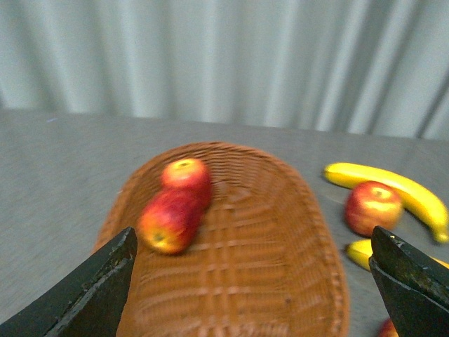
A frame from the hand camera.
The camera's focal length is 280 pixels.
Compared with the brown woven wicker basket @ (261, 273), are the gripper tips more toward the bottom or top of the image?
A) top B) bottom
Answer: A) top
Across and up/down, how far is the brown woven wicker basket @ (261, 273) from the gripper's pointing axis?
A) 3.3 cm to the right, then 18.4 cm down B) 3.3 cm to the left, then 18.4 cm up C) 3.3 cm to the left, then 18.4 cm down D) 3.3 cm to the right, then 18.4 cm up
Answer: A) 3.3 cm to the right, then 18.4 cm down
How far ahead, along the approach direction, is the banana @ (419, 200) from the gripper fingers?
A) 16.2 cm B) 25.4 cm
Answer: B) 25.4 cm
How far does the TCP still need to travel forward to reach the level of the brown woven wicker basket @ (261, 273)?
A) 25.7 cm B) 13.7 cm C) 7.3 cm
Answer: B) 13.7 cm
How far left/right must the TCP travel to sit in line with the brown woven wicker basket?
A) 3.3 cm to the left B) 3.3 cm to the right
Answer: B) 3.3 cm to the right
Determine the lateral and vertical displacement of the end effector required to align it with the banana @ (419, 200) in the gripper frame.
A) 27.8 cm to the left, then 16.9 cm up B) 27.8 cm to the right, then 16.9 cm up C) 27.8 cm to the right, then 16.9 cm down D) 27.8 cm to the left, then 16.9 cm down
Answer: C) 27.8 cm to the right, then 16.9 cm down
